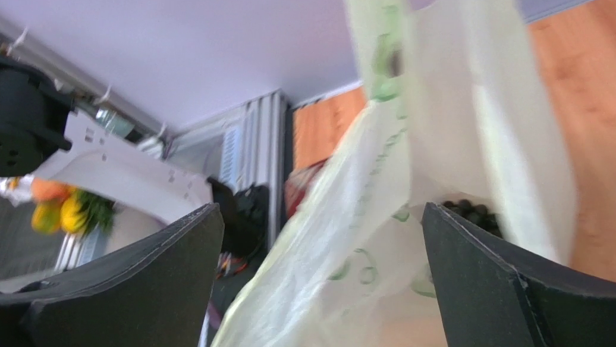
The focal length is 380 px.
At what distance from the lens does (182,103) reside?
82.7cm

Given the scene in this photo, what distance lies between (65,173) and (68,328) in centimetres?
38.2

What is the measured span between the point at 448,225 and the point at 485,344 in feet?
0.117

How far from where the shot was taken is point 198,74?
750 mm

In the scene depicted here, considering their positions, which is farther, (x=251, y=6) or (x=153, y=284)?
(x=251, y=6)

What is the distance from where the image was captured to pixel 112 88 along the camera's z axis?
78.3cm

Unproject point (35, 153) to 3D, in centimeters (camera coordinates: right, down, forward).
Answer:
(-23.6, -1.8, 33.8)

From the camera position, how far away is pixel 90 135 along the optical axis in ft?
1.289

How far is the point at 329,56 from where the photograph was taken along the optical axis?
705 mm

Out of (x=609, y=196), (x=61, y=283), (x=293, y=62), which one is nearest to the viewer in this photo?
(x=61, y=283)

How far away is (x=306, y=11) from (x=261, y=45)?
0.109 meters

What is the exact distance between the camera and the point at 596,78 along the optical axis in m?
0.477

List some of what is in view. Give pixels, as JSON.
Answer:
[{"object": "bag", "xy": [368, 221]}]

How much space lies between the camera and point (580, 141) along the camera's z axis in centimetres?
45.5

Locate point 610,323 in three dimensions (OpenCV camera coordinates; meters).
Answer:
(0.041, 0.020, 0.050)

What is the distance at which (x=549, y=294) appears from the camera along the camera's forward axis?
0.063 metres

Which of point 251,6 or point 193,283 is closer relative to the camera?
point 193,283

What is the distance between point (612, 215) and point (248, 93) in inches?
25.16
